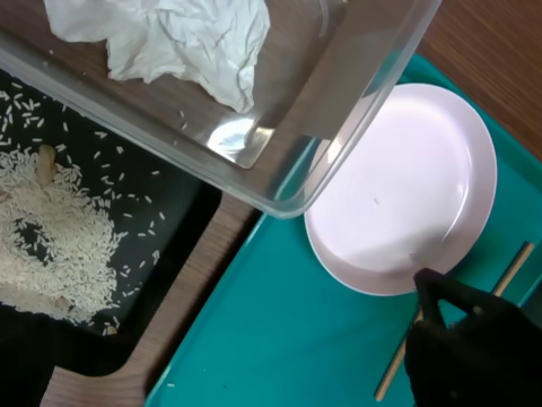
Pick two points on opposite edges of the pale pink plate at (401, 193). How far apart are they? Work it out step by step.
True size ~ 19.0 cm
Edges: (348, 286), (473, 110)
Size in pixels = sqrt((473 - 348)**2 + (286 - 110)**2) = 216 px
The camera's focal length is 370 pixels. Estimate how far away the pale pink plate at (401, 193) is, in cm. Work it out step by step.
Distance from the camera = focal length * true size / size in pixels = 370 * 19.0 / 216 = 32.5 cm
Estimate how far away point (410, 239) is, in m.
0.350
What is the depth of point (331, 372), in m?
0.369
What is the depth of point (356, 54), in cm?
26.7
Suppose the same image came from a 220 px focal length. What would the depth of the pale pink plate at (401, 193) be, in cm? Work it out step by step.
Distance from the camera = focal length * true size / size in pixels = 220 * 19.0 / 216 = 19.4 cm
